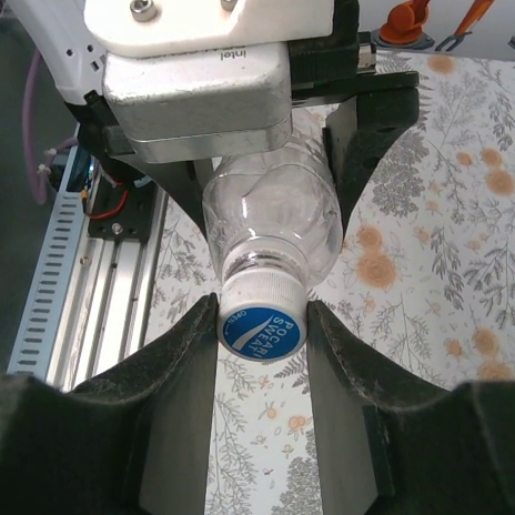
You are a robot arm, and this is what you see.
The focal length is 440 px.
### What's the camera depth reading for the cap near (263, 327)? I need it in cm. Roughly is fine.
Roughly 14 cm

